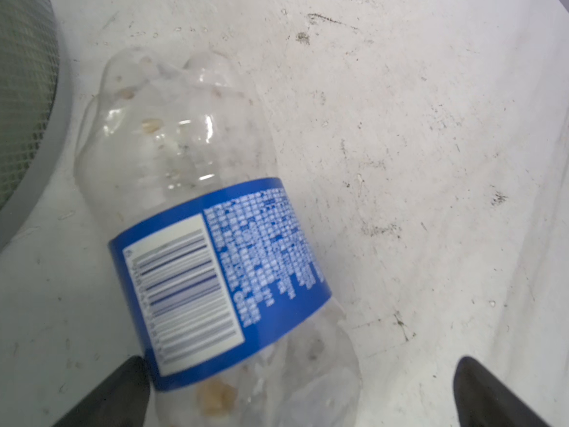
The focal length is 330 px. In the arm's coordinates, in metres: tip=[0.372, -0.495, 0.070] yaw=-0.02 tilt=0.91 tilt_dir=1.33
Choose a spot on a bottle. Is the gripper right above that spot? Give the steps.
Bottle: pixel (236, 313)
Spot straight below the gripper: (272, 369)
Offset right in the image ≈ -0.020 m
Offset up in the image ≈ 0.016 m
Image right, in the arm's axes = (cos(yaw), sin(yaw)) = (cos(-0.02), sin(-0.02)) = (1.000, -0.020)
Image up, in the arm's axes = (-sin(yaw), cos(yaw)) = (0.020, 1.000)
Move = offset right * image right + offset up * image up = -0.020 * (1.000, -0.020) + 0.016 * (0.020, 1.000) = (-0.020, 0.016) m
New position = tip + move = (0.372, -0.495) + (-0.020, 0.016) = (0.352, -0.479) m
Distance to move = sqrt((-0.020)^2 + 0.016^2) = 0.026 m
Lined up (within 0.02 m)? 0.026 >= 0.02, so no
